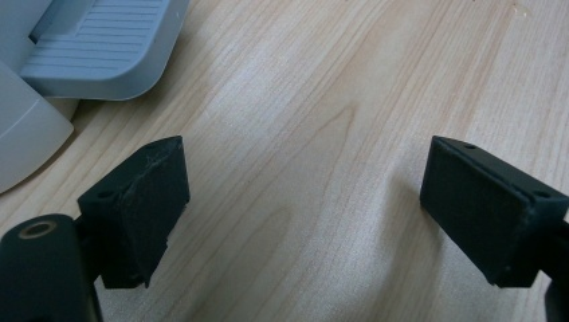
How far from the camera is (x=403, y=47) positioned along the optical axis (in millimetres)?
131

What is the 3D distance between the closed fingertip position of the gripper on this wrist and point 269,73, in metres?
0.045

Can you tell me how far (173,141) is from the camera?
9.0 cm

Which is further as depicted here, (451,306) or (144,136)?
(144,136)

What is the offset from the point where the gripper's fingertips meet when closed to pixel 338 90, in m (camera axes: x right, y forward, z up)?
(0.013, 0.009, 0.031)

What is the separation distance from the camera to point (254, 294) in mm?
90

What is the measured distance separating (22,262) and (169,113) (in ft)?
0.240

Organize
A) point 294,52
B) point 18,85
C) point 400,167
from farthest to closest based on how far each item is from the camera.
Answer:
point 294,52, point 400,167, point 18,85

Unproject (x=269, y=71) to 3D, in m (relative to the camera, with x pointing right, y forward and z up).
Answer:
(-0.007, 0.124, 0.038)

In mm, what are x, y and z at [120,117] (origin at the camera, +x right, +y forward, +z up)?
(-65, 115, 17)

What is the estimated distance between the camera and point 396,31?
5.30 inches

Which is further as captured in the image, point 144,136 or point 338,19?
point 338,19

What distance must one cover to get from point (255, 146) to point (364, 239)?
0.051m

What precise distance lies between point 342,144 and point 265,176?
0.032m

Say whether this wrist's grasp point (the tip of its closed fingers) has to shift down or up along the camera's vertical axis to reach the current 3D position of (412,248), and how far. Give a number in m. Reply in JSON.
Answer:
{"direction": "down", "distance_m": 0.027}

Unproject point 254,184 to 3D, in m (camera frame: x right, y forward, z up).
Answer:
(-0.011, 0.104, -0.008)

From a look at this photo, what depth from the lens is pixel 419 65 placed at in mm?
127

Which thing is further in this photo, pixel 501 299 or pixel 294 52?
pixel 294 52

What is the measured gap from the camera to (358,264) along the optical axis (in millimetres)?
93

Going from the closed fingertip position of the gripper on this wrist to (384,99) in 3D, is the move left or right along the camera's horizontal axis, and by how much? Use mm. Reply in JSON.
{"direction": "right", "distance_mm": 31}

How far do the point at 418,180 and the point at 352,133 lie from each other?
29 mm

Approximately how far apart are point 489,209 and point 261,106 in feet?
0.272

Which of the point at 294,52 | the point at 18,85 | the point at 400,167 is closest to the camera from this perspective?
the point at 18,85

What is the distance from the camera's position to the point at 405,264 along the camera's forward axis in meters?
0.093

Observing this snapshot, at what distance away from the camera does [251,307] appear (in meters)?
0.088

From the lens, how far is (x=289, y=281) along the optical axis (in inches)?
3.59
